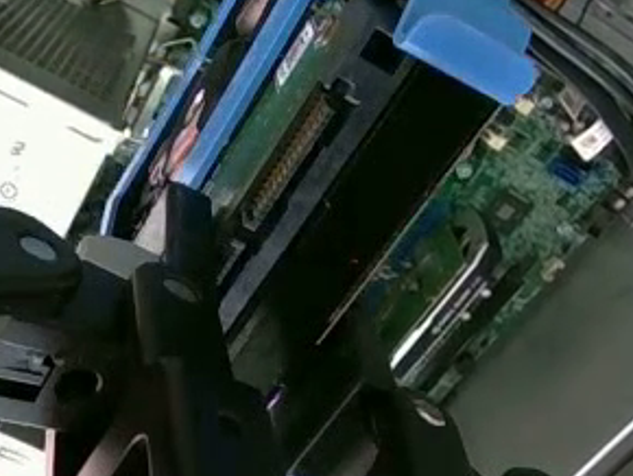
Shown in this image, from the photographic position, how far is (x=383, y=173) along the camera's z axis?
0.14m

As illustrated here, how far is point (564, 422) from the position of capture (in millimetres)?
423

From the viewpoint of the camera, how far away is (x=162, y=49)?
1.372 ft

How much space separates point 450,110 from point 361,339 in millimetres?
37

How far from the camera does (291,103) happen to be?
14.3 cm

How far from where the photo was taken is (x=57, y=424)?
107 millimetres

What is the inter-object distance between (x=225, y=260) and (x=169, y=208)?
0.048 ft

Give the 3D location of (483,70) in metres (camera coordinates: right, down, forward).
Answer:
(0.022, -0.023, 0.127)

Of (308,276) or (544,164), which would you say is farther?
(544,164)

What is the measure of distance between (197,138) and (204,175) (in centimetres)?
1.3

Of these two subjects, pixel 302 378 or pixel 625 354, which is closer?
pixel 302 378

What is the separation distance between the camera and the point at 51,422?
10.7 centimetres

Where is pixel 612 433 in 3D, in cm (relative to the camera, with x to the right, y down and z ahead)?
(12.0, 8.1, 37.0)

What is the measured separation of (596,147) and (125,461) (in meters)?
0.34

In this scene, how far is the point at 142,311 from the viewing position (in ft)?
0.35

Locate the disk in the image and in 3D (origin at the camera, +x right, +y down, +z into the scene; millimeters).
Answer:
(260, 167), at (-9, -11, 143)

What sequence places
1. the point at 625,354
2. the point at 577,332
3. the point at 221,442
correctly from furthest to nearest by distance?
the point at 577,332 → the point at 625,354 → the point at 221,442

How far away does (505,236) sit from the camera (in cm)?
48.7
